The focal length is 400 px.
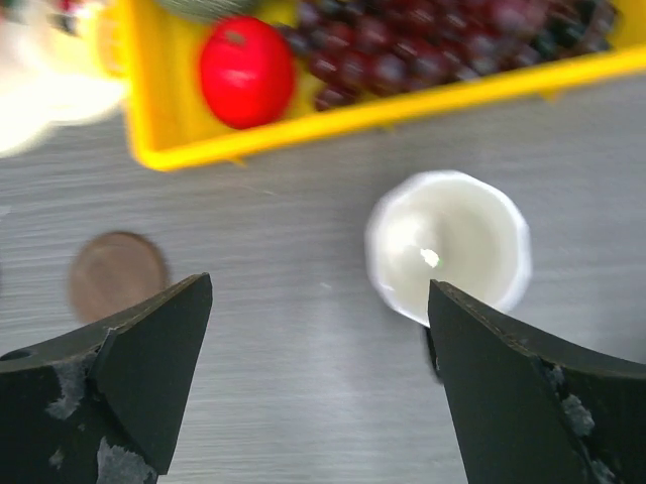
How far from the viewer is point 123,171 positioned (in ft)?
1.149

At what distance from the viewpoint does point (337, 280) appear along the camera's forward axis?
1.069ft

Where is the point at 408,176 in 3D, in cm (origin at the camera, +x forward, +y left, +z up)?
(32.5, -6.9, 5.3)

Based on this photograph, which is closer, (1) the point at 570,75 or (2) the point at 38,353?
(2) the point at 38,353

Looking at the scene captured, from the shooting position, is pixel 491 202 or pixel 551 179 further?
pixel 551 179

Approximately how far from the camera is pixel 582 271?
12.10 inches

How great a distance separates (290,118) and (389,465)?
0.293 meters

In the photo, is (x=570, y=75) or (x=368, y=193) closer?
(x=570, y=75)

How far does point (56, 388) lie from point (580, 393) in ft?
0.282

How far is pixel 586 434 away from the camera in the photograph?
0.061 metres

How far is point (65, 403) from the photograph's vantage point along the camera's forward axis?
0.068 metres

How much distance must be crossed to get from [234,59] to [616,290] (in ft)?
1.093

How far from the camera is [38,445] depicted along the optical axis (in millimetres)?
64

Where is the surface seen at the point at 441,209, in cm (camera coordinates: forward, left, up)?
(21.9, -6.5, 1.8)

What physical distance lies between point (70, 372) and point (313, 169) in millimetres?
279

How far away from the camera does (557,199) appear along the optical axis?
312mm

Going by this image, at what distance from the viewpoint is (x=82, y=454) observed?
0.244 feet
